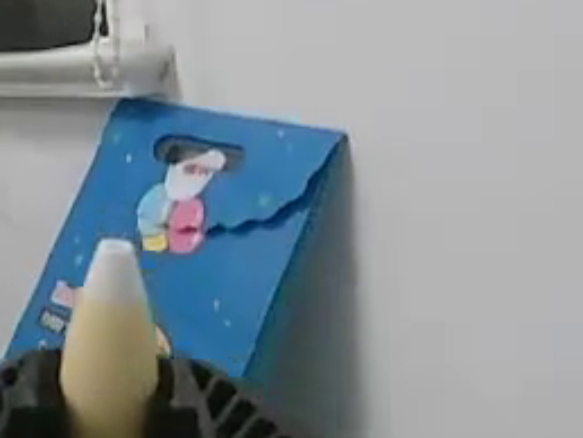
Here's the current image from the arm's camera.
**Question:** Need the farther of point 5,98 and point 457,32 from the camera.
**Answer:** point 5,98

**Question:** So how far is point 245,181 from point 123,231?
**Answer:** 0.10 m

**Question:** Work out how far point 123,231 is from the camera's viewpoint.
**Answer:** 0.64 m

**Question:** What is the distance between the camera and point 563,186?
**Answer:** 0.50 m

**Question:** Which object has the greater depth, point 100,425 or point 231,1?
**Answer:** point 231,1

**Question:** I want to know how far point 245,181 is from the camera.
**Answer:** 0.60 m

**Question:** Please estimate how far point 563,186 lies from point 5,98.
**Answer:** 0.47 m

**Question:** How far are point 457,32 and point 100,425 from each other?
**Answer:** 0.43 m

